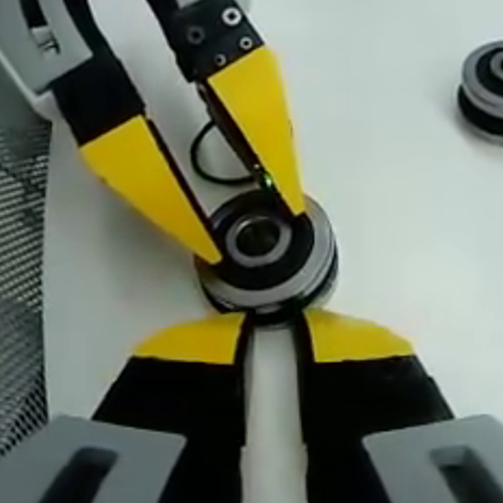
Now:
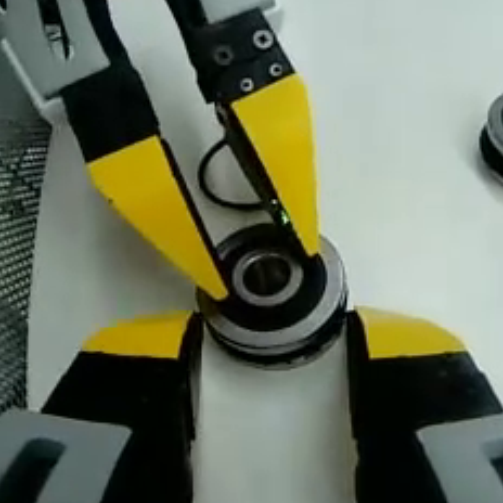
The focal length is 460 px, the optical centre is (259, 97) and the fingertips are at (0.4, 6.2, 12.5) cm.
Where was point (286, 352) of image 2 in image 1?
[279, 310]
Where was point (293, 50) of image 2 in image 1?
[262, 24]
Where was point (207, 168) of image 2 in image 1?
[198, 148]
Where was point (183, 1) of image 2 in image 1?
out of view
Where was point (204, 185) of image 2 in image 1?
[196, 164]
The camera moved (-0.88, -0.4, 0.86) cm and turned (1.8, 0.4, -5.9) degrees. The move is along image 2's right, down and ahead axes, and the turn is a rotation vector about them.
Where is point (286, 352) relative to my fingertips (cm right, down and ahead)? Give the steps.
Match in image 1: (279, 310)
Lens distortion: too large to triangulate
Estimated depth ≈ 10.7 cm
Right of the camera ≈ 0.7 cm
Down from the camera ≈ 6.7 cm
Offset = (right, down, depth) - fingertips = (0.7, 6.7, 10.7) - (0.4, 6.2, 12.5) = (0.3, 0.5, -1.8) cm
Is that point where the fingertips would close? yes
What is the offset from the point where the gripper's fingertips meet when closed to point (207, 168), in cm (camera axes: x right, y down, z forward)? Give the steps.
Match in image 1: (198, 148)
Lens distortion: small
With the camera's turn undone = (198, 148) rotated by (-1.8, -0.4, 5.9) degrees = (189, 156)
Shift in x = 189 - 207 = -18 px
Pixels from centre = 189 - 259 = -70 px
Depth = (focal length × move right - pixels from centre × move ahead) / shift = (460 × (-0.88) - (-70) × 0.86) / (-18) = (-404.8 - (-60.2)) / (-18) = -344.6 / (-18) = 19.1 cm
Right of the camera = (x - centre x) × depth / focal length = (207 - 259) × 19.1 / 460 = -2.2 cm
Down from the camera = (y - centre y) × depth / focal length = (168 - 97) × 19.1 / 460 = 2.9 cm
Offset = (right, down, depth) - fingertips = (-2.2, 2.9, 19.1) - (0.4, 6.2, 12.5) = (-2.6, -3.3, 6.6) cm
Is that point where the fingertips would close? no
